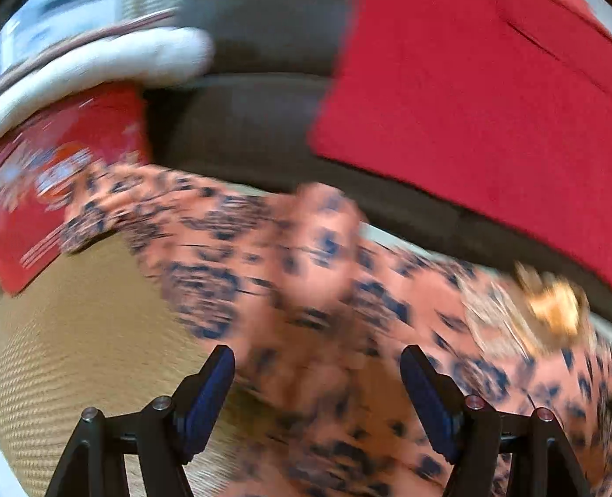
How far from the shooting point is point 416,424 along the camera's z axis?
0.142 meters

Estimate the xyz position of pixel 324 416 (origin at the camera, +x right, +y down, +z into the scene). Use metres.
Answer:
(0.011, 0.102, 0.141)

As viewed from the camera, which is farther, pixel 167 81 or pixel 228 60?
pixel 228 60

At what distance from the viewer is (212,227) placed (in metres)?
0.265

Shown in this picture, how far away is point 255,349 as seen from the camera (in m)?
0.165

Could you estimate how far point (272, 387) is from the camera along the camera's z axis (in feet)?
0.478

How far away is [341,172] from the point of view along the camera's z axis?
379 mm

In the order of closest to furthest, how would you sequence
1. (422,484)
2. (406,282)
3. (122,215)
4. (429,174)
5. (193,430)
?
1. (193,430)
2. (422,484)
3. (406,282)
4. (122,215)
5. (429,174)

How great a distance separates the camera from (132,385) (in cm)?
15.2

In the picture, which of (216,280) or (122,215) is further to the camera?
(122,215)

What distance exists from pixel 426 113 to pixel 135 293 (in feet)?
1.361

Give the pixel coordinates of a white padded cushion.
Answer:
[97,64]

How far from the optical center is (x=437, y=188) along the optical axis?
0.334 m

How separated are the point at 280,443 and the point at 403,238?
30.1 cm

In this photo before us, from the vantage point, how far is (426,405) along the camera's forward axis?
0.074 m

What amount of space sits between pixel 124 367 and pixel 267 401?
12.3 cm

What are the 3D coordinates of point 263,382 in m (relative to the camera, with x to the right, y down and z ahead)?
(-0.027, 0.081, 0.148)

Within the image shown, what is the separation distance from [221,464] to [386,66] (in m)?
0.481
